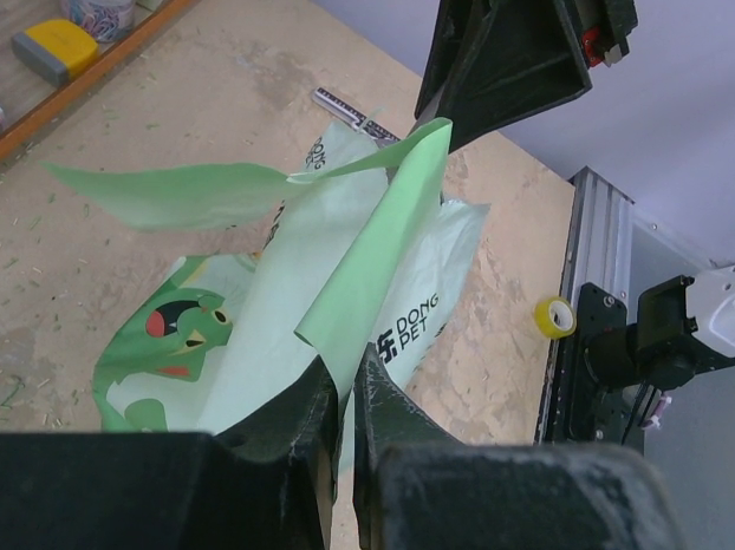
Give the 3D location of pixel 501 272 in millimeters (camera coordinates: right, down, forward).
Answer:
(156, -3, 532)

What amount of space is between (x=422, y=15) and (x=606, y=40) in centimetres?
43.3

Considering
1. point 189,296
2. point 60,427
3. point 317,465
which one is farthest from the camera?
point 60,427

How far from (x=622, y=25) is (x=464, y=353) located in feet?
1.10

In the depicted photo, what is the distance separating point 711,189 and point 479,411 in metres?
0.49

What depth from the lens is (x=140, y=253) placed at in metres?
0.37

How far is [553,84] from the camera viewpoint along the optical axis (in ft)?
0.70

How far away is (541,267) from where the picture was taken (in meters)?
0.56

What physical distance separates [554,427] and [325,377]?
434 mm

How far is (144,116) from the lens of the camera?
0.42 metres

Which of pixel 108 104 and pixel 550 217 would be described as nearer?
pixel 108 104

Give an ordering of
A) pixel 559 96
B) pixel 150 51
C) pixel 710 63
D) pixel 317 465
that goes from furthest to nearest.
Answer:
pixel 710 63
pixel 150 51
pixel 559 96
pixel 317 465

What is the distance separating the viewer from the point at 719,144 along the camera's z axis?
22.83 inches

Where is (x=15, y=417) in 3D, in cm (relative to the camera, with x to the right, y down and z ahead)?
(-23.0, 9.3, 30.2)

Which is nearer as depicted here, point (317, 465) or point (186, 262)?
point (317, 465)

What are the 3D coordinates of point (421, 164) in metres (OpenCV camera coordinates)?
(0.018, -0.036, 0.151)

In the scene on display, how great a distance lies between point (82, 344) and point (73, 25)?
0.28 metres

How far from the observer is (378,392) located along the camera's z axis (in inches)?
3.93

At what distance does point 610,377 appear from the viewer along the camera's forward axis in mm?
490

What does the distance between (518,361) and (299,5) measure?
1.625ft

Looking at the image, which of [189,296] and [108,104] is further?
[108,104]

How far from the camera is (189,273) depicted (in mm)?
291

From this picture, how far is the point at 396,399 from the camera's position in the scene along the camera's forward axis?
9.6cm
